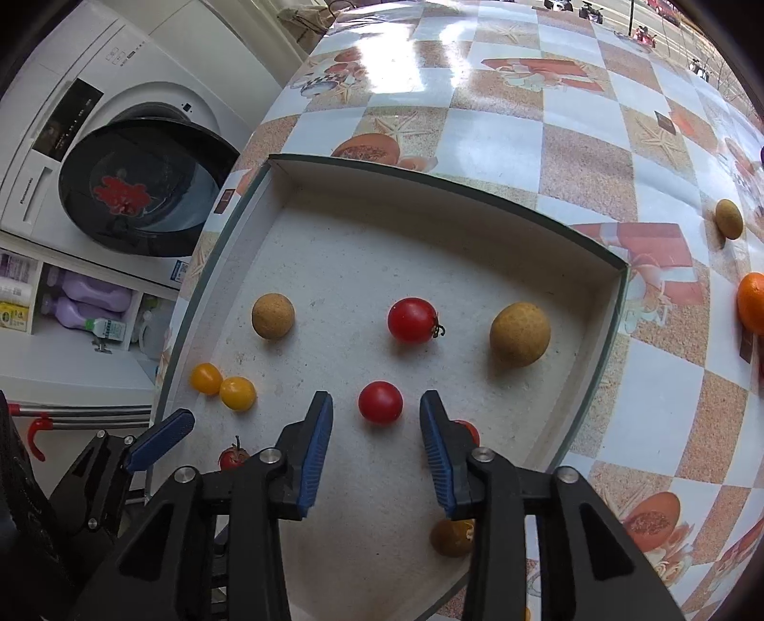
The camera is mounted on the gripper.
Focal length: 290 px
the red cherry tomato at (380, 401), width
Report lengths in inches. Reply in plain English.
My estimate is 0.8 inches.
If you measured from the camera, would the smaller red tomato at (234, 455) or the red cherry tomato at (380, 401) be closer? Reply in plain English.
The red cherry tomato, it seems.
